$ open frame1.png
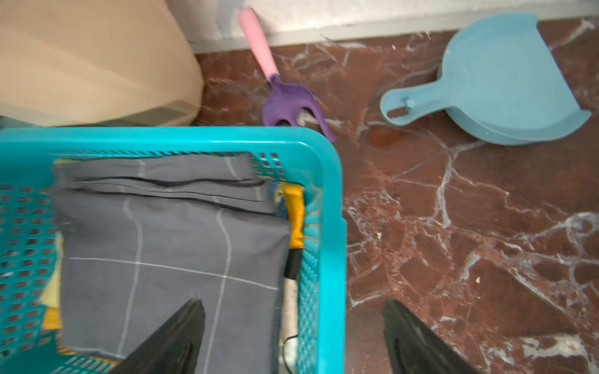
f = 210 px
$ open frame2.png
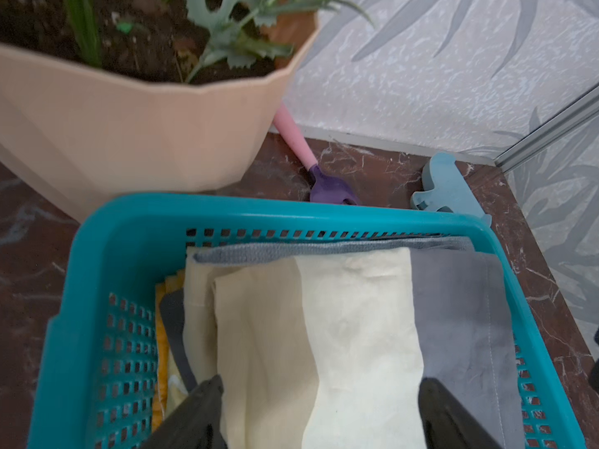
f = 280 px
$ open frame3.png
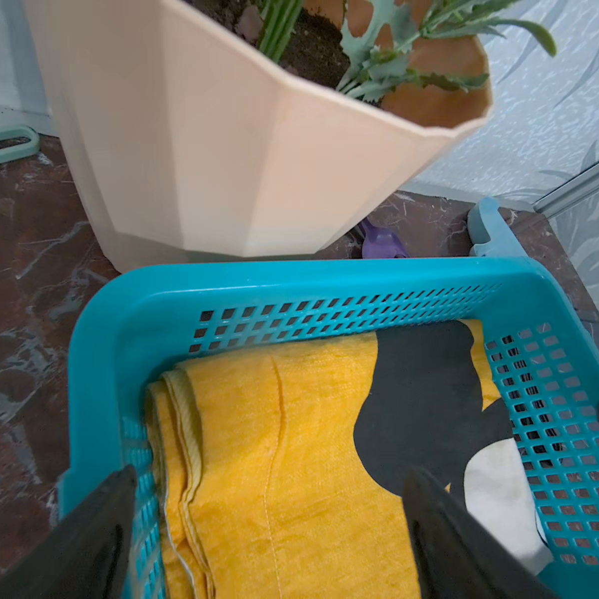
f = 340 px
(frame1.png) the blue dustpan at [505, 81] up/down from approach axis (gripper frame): 8 centimeters up
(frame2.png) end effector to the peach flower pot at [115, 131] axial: 6 centimeters
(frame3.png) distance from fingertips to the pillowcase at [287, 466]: 10 centimeters
